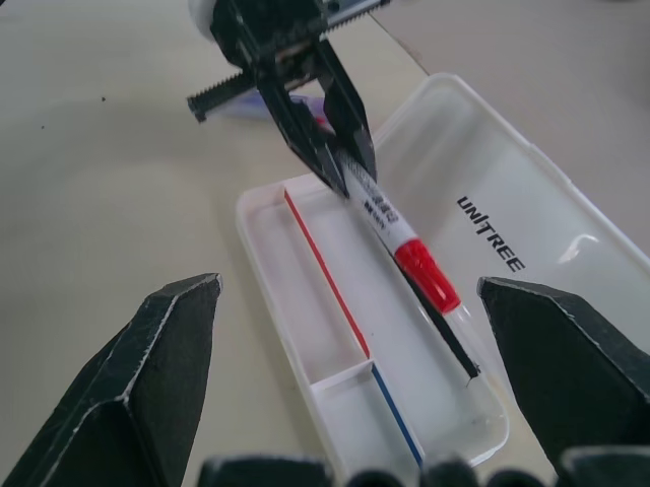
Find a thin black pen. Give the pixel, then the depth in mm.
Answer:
(446, 330), 221 mm

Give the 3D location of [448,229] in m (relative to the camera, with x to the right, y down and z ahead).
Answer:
(0.074, -0.009, 0.236)

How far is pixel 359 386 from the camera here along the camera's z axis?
0.688ft

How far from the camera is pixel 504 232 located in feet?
0.700

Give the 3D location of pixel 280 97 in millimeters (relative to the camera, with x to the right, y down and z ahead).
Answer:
(-21, -72, 197)

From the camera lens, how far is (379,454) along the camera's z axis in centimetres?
19.2

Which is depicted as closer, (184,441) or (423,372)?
(184,441)

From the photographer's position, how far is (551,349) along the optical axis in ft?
0.245

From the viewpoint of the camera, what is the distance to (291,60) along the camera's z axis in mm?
200

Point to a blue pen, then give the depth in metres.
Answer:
(395, 414), 0.199 metres

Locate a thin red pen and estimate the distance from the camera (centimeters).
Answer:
(391,225), 17.5 centimeters

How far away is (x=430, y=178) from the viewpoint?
0.812 ft

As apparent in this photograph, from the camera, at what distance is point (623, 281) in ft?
0.567

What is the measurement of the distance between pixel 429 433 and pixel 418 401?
0.62 inches

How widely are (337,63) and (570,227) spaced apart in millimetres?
142

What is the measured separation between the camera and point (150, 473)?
64 millimetres

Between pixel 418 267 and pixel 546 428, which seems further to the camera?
pixel 418 267

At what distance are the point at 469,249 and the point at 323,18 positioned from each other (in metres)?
0.141

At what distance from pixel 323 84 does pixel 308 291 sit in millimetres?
117

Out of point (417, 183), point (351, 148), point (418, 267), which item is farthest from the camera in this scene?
point (417, 183)
